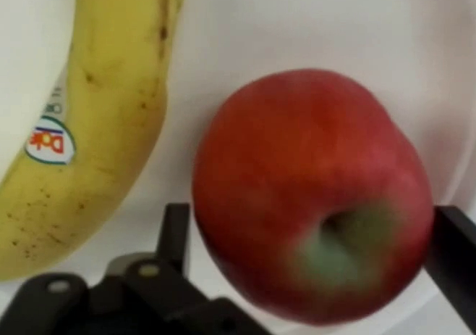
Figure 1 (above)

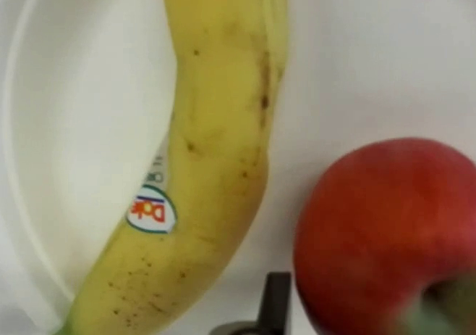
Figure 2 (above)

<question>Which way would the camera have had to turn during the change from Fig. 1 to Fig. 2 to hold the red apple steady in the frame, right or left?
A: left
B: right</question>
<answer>B</answer>
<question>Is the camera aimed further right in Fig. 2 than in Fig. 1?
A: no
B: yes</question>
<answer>A</answer>
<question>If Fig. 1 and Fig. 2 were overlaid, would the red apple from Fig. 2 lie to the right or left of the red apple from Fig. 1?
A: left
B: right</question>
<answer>B</answer>
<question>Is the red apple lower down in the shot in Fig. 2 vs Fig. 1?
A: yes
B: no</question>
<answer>A</answer>
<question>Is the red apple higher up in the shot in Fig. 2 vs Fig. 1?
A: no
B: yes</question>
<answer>A</answer>
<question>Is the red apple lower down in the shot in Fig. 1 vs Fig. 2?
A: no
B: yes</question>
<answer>A</answer>
